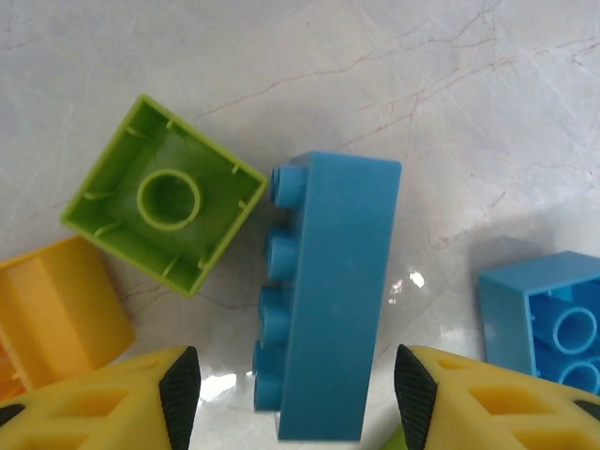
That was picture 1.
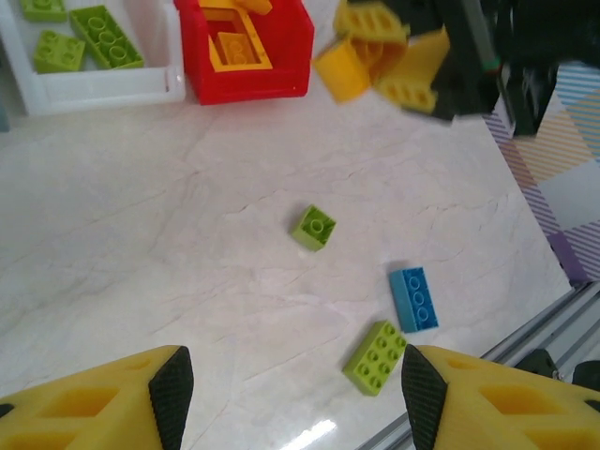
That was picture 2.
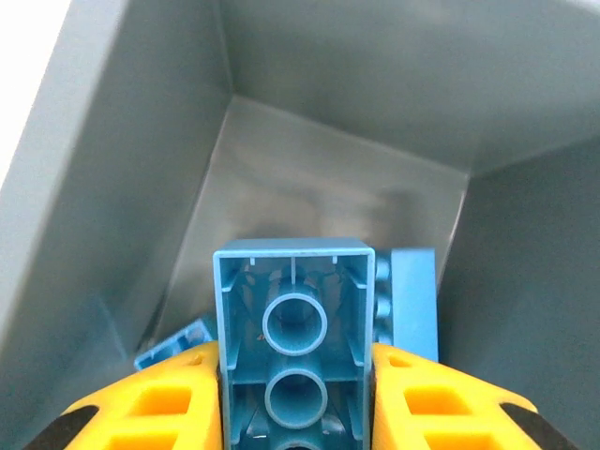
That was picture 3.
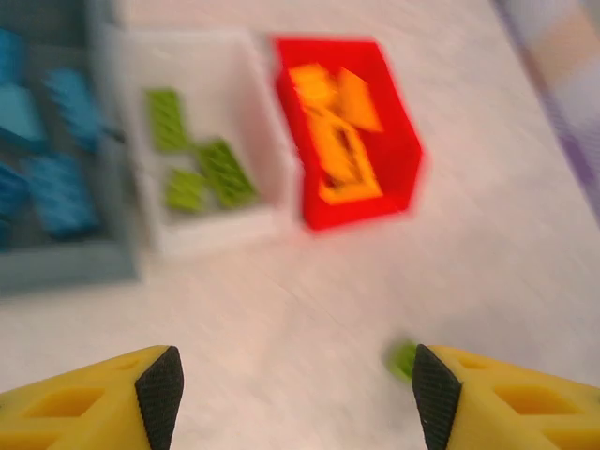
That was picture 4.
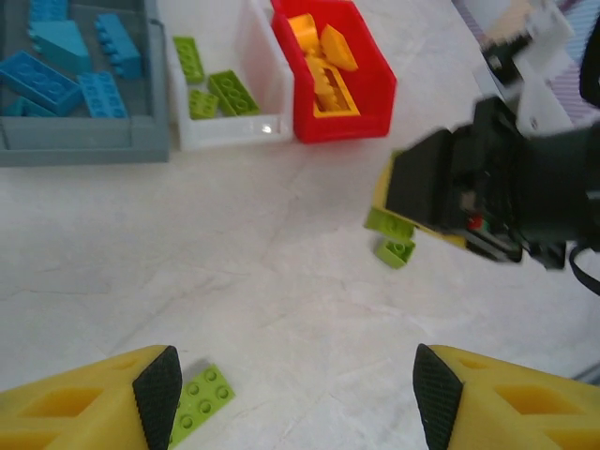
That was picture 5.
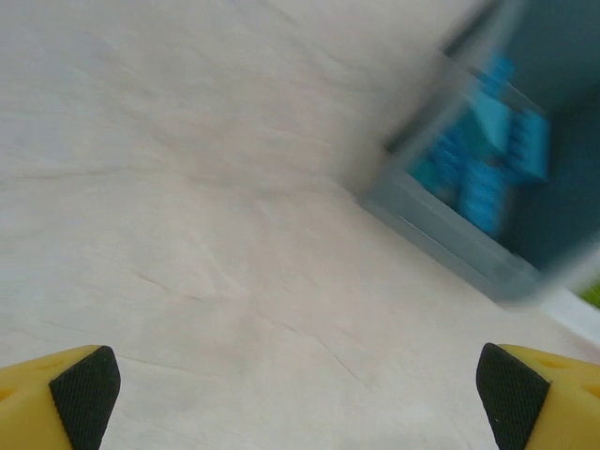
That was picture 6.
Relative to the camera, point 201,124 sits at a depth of 296 millimeters.
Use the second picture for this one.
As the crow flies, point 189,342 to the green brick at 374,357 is 164 millimeters.
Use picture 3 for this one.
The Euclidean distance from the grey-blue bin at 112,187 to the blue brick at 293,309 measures 51 millimeters.
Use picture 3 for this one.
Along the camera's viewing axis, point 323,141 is 184 millimeters out.
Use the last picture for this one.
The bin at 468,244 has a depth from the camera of 273 millimeters.
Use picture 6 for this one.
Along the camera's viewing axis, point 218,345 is 265 millimeters out.
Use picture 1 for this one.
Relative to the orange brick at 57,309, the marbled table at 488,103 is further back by 27 millimeters.
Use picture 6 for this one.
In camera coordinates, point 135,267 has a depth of 261 millimeters.
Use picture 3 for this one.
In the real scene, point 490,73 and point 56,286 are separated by 124 millimeters, point to point.
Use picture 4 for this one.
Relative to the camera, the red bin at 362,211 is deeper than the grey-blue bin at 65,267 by 108 millimeters.
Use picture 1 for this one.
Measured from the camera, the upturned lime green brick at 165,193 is 93 millimeters away.
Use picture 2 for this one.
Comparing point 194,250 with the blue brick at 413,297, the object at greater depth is the blue brick at 413,297.
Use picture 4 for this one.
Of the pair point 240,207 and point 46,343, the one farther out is point 240,207.
